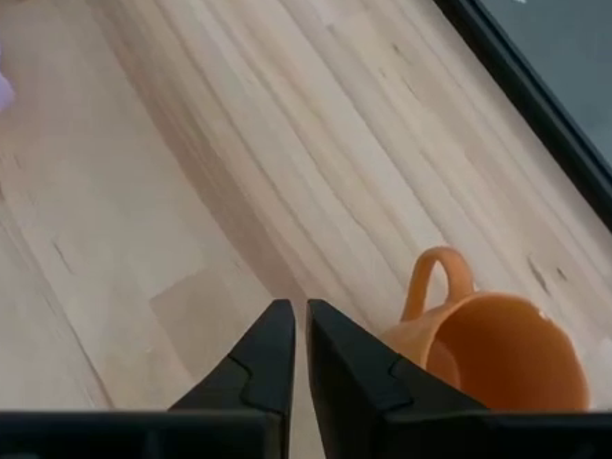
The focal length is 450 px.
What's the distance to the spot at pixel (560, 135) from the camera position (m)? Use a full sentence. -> The range from the camera to the spot at pixel (560, 135) is 0.385 m.
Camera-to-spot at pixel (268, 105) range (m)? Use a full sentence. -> The z-distance from the camera to the spot at pixel (268, 105) is 0.340 m.
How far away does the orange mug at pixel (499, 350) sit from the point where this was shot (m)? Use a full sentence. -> Judging by eye, the orange mug at pixel (499, 350) is 0.269 m from the camera.
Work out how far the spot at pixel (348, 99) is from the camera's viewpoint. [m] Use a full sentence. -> In camera coordinates, the spot at pixel (348, 99) has a depth of 0.360 m.
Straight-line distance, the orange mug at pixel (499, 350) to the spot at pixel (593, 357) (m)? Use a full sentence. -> A string stretched from the orange mug at pixel (499, 350) to the spot at pixel (593, 357) would measure 0.130 m.
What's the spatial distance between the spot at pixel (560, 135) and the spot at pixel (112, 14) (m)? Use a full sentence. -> Going straight from the spot at pixel (560, 135) to the spot at pixel (112, 14) covers 0.368 m.
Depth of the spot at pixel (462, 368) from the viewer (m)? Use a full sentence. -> The picture puts the spot at pixel (462, 368) at a depth of 0.305 m.
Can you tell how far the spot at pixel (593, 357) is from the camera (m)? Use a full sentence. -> The picture puts the spot at pixel (593, 357) at a depth of 0.348 m.
